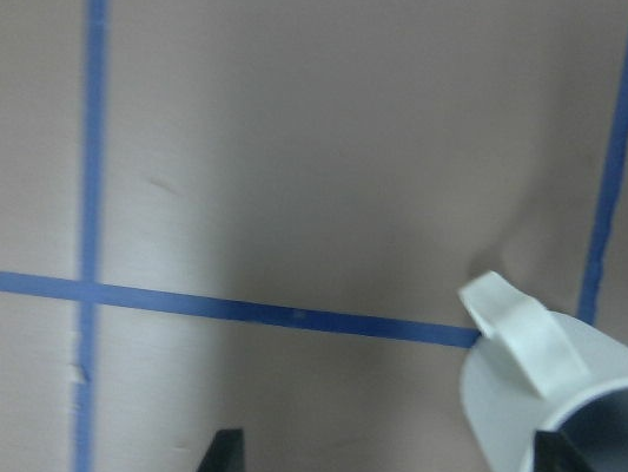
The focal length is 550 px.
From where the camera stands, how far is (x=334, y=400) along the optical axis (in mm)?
268

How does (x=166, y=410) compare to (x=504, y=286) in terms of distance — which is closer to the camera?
(x=504, y=286)

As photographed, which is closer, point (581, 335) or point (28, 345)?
point (581, 335)

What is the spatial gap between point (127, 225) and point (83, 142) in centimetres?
4.2

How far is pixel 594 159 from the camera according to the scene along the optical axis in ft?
0.818

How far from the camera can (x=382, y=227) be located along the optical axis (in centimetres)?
25.6

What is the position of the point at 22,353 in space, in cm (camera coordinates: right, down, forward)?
(-14.1, 5.7, 27.0)

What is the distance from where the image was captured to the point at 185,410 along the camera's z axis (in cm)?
27.1

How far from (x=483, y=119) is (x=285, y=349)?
5.63 inches

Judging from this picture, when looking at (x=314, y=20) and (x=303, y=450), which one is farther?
(x=303, y=450)

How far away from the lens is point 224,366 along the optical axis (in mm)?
268

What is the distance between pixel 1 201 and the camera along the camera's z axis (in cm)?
26.1

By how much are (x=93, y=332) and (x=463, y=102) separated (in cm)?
20.5

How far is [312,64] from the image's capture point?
24.8 centimetres

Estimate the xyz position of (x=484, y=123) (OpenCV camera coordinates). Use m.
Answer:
(0.078, -0.052, 0.249)

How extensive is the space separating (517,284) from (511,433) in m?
0.091

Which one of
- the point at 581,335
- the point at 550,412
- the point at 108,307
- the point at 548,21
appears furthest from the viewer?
the point at 108,307

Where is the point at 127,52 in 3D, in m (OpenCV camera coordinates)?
(-0.082, -0.081, 0.250)

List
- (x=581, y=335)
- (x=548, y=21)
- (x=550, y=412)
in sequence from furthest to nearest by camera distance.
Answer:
(x=548, y=21) → (x=581, y=335) → (x=550, y=412)

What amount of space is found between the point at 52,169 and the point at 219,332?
0.351ft

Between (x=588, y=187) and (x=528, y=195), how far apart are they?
2.8 cm

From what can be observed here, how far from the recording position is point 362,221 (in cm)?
25.6

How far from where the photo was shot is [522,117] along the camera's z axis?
0.813 feet
